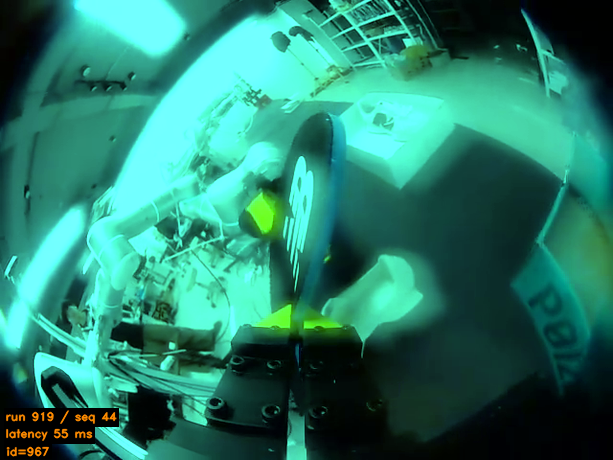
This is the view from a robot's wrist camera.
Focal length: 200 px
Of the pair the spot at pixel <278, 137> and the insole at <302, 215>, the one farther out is the spot at pixel <278, 137>.
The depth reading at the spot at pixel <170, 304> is three hundred fifty-six centimetres.
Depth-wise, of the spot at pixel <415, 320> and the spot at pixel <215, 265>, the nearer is the spot at pixel <415, 320>.
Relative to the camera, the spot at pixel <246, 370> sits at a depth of seven centimetres.
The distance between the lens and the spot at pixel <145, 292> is three hundred thirty-six centimetres.
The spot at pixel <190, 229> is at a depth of one hundred ninety-five centimetres.
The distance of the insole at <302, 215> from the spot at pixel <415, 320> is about thirty-two centimetres.
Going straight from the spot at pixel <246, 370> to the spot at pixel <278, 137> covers one hundred fifty-two centimetres.
